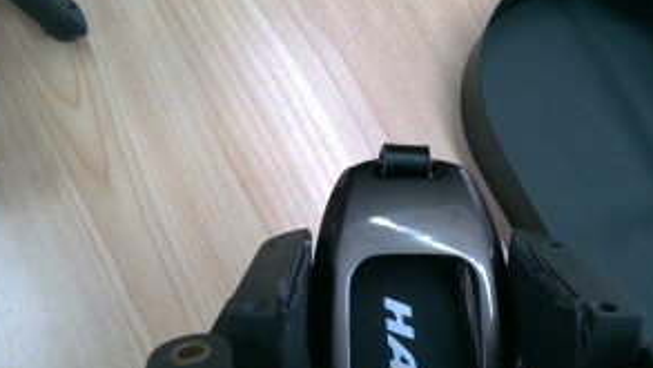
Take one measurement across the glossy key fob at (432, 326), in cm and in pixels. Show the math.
Actual size ~ 3.4 cm
Edges: (313, 326), (502, 326)
Size in pixels = 502 - 313 = 189 px
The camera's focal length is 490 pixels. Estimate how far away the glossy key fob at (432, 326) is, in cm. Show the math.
Distance = focal length * actual size / size in pixels = 490 * 3.4 / 189 = 8.8 cm
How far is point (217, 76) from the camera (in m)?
0.237
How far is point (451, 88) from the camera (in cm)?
25.3
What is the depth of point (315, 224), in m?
0.230
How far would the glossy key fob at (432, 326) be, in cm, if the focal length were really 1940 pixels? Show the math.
Distance = focal length * actual size / size in pixels = 1940 * 3.4 / 189 = 34.9 cm
